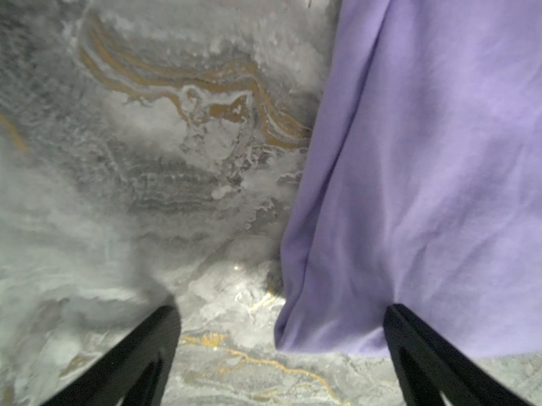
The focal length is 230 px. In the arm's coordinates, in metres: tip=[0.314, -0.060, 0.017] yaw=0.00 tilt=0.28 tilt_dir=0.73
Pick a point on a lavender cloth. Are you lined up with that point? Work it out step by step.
Lavender cloth: pixel (453, 212)
Going straight down, the gripper lands at: (281, 315)
Gap right in the image ≈ 0.070 m
Gap up in the image ≈ 0.041 m
Image right, in the arm's axes = (cos(yaw), sin(yaw)) = (cos(0.00), sin(0.00)) = (1.000, 0.000)
Image up, in the arm's axes = (-sin(yaw), cos(yaw)) = (0.000, 1.000)
Move = gap right × image right + gap up × image up = 0.070 × (1.000, 0.000) + 0.041 × (0.000, 1.000) = (0.070, 0.041) m
New position = tip + move = (0.314, -0.060) + (0.070, 0.041) = (0.384, -0.019) m
Length of the move = √(0.070² + 0.041²) = 0.081 m
Lined up (within 0.02 m)? 0.081 ≥ 0.02, so no
